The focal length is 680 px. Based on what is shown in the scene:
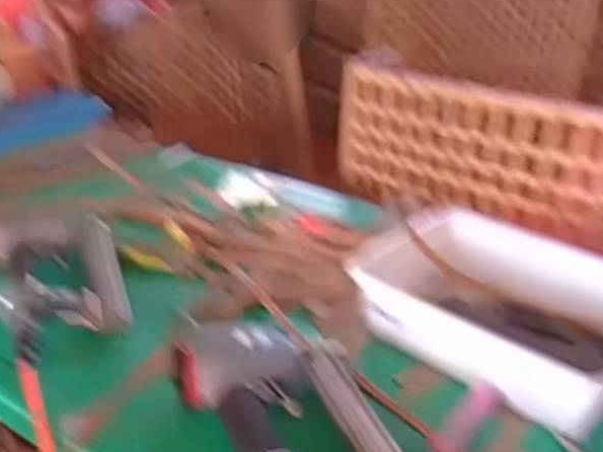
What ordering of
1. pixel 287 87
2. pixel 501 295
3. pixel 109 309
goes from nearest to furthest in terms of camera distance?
pixel 109 309, pixel 501 295, pixel 287 87

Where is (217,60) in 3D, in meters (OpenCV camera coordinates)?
(-0.228, -0.444, 1.818)

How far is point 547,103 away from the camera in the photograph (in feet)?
3.044

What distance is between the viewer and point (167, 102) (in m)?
1.766

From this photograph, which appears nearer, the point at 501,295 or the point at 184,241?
the point at 501,295

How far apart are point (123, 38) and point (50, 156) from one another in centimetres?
68.5

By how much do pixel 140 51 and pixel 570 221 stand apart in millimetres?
1133

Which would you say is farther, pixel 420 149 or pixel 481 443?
pixel 420 149

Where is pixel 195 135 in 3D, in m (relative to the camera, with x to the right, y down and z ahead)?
(-0.293, -0.248, 1.839)

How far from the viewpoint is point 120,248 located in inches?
32.29

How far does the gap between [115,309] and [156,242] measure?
159 millimetres

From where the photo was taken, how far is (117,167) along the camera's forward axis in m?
1.068

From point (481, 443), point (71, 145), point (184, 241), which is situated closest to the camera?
point (481, 443)

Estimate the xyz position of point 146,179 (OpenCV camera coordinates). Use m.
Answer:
(-0.250, -0.074, 1.073)

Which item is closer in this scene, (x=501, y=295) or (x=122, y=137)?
(x=501, y=295)

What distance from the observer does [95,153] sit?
42.55 inches

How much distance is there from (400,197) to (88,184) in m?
0.475

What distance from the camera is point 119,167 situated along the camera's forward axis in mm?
1066

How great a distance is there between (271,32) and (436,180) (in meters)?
1.033

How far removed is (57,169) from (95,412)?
0.540 m

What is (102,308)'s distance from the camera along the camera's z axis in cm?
70.9

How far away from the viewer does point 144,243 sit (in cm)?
84.5

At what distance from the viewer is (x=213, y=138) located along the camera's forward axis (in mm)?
1871
